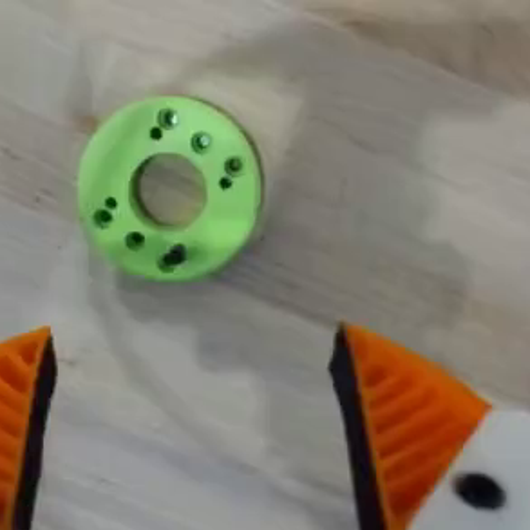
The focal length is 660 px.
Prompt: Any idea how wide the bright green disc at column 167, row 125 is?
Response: about 8.8 centimetres

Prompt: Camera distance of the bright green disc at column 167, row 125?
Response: about 31.4 centimetres

